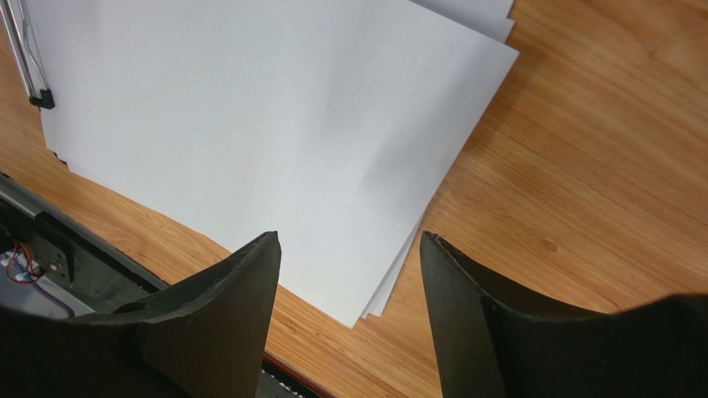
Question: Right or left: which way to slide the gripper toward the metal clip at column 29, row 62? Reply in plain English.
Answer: Relative to my fingers, the metal clip at column 29, row 62 is on my left.

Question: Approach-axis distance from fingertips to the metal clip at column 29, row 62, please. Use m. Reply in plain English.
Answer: Along the tool axis, the metal clip at column 29, row 62 sits beyond the tool tip by 0.162 m.

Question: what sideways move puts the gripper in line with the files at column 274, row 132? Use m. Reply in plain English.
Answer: The lateral move that lines the hand up with the files at column 274, row 132 is 0.044 m left.

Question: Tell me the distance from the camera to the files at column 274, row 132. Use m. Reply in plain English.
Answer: The files at column 274, row 132 have a depth from the camera of 0.211 m.

